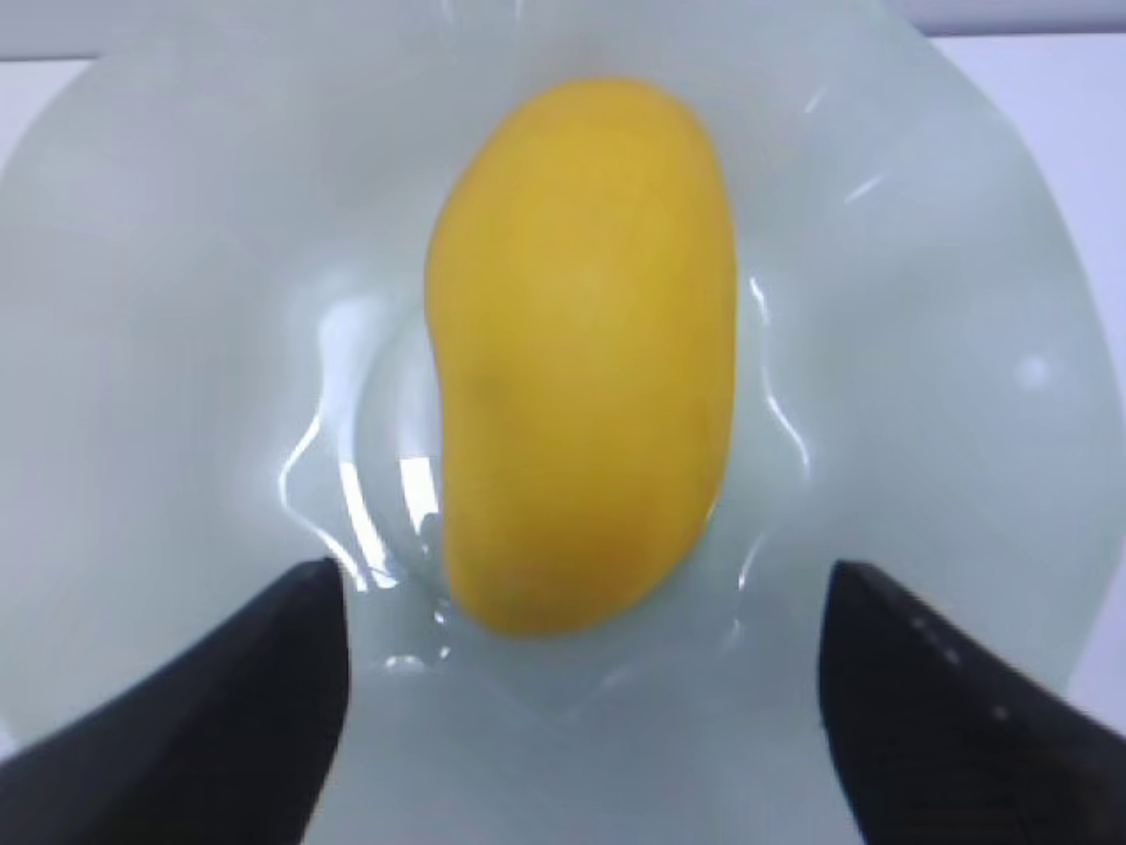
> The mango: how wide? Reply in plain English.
Measured across, the mango comes to 60 millimetres.
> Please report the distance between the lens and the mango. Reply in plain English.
Measured from the camera, the mango is 153 millimetres away.
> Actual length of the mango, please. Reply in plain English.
The overall length of the mango works out to 107 millimetres.
